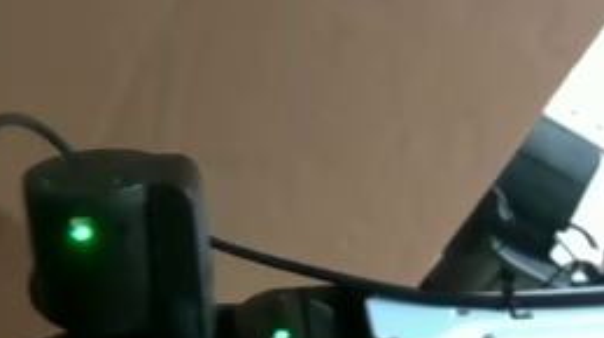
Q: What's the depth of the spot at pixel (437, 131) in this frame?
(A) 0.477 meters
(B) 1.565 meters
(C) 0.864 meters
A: C
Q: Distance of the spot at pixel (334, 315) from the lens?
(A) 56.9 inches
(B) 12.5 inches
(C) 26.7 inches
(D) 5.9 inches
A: B
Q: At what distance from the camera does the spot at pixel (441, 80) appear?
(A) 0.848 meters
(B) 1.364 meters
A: A
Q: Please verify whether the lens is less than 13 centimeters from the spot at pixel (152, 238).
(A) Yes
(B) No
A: B
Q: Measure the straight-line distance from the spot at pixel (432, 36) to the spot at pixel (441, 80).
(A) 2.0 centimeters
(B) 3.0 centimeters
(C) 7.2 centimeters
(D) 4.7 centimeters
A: D
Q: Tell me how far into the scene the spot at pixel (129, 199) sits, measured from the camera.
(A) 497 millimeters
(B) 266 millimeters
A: B
